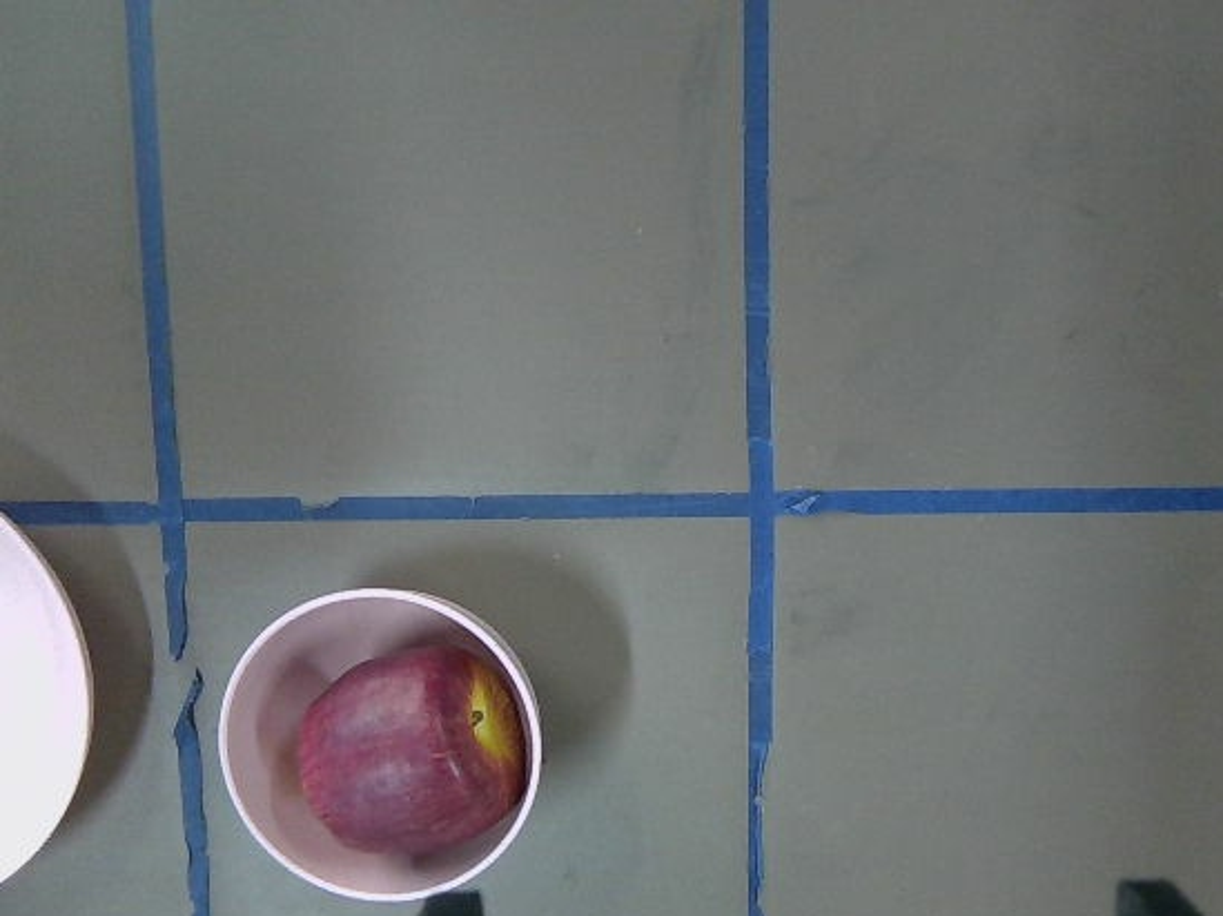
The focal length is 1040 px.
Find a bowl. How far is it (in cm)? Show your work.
Pixel: (344, 629)
Edges: (219, 745), (540, 745)
Size in the image = 540 − 219 = 321 px
Actual size ≈ 11.8 cm
Distance = focal length × actual size / size in the image = 1040 × 11.8 / 321 = 38.2 cm
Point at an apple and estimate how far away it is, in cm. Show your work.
Pixel: (413, 745)
Edges: (304, 788), (517, 717)
Size in the image = √((517 − 304)² + (788 − 717)²) = 225 px
Actual size ≈ 7.9 cm
Distance = focal length × actual size / size in the image = 1040 × 7.9 / 225 = 36.5 cm
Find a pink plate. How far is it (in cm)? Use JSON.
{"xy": [47, 685], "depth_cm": 43.0}
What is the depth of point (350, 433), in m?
0.420
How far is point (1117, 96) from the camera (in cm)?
39.5
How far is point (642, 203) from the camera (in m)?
0.405
